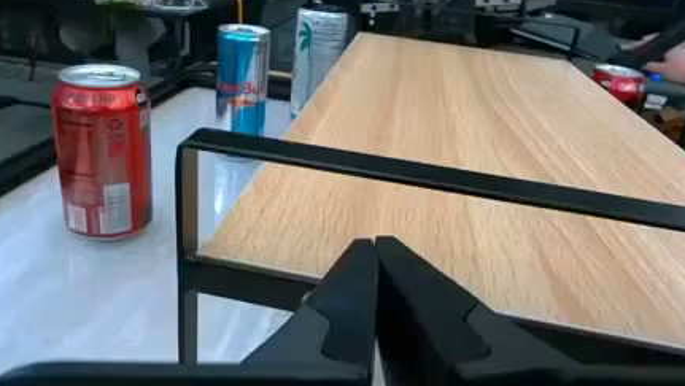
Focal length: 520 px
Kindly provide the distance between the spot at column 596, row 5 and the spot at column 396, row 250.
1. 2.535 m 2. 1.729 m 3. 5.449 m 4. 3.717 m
4

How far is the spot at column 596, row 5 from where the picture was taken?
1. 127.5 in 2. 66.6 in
1

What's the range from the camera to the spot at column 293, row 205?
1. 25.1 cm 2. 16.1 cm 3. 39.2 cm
2

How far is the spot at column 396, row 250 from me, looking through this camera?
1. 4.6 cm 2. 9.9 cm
2

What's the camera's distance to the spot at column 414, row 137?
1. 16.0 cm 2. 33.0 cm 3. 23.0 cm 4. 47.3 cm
3

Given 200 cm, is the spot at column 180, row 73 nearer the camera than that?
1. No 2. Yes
2

